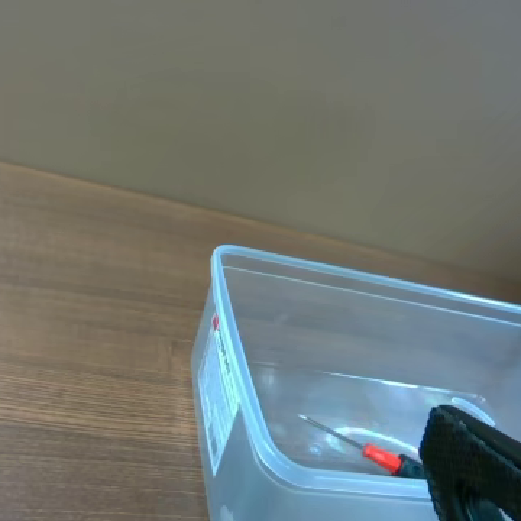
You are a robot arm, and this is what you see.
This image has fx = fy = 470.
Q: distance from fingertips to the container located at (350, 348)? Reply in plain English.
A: Straight-line range from the fingertips to the container: 32.4 cm.
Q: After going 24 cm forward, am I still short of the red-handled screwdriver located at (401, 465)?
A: No.
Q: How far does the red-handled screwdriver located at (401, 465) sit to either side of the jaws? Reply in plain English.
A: The side-to-side move that centers the gripper on the red-handled screwdriver located at (401, 465) is 14.0 cm right.
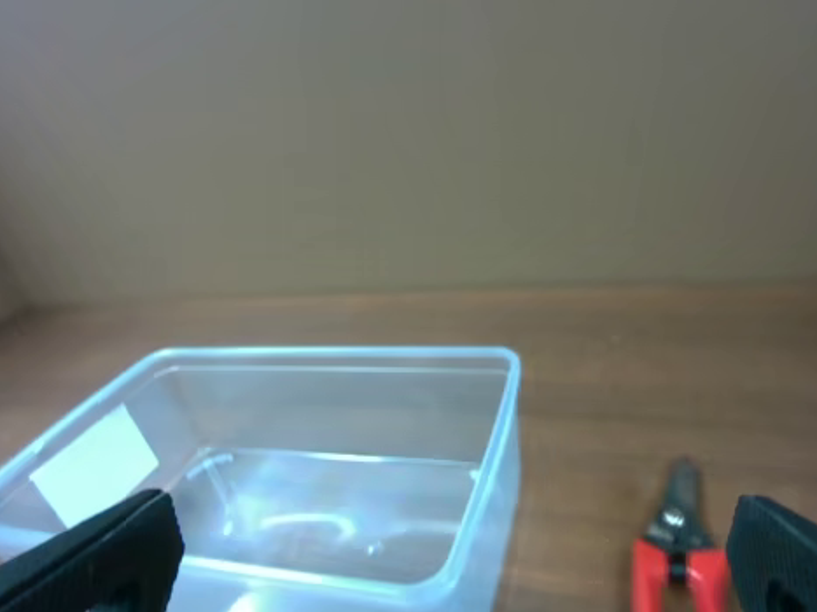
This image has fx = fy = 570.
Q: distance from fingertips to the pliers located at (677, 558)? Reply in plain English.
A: Straight-line range from the fingertips to the pliers located at (677, 558): 27.0 cm.
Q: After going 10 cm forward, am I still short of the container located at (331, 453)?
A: Yes.
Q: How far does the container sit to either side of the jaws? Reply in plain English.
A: The side-to-side move that centers the gripper on the container is 10.4 cm left.
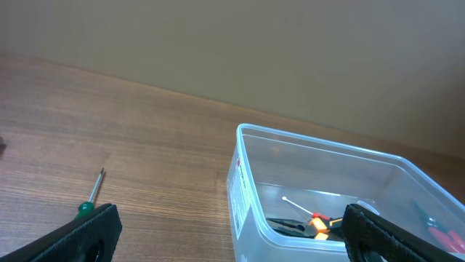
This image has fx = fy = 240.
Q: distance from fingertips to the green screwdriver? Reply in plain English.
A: Straight-line range from the fingertips to the green screwdriver: 23.0 cm.
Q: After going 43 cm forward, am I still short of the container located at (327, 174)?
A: No.
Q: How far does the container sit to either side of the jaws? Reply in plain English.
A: The side-to-side move that centers the gripper on the container is 15.9 cm right.
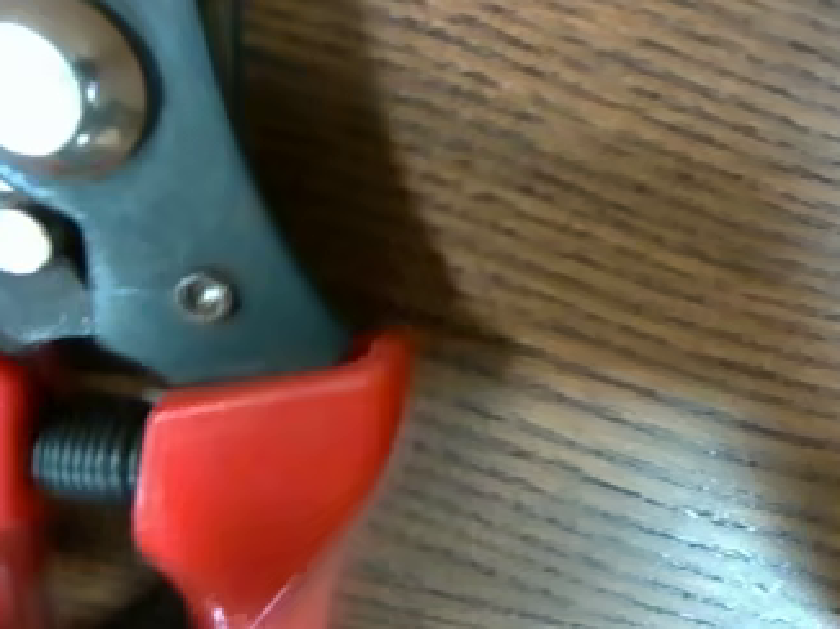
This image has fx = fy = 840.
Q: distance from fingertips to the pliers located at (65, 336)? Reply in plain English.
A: Straight-line range from the fingertips to the pliers located at (65, 336): 5.7 cm.
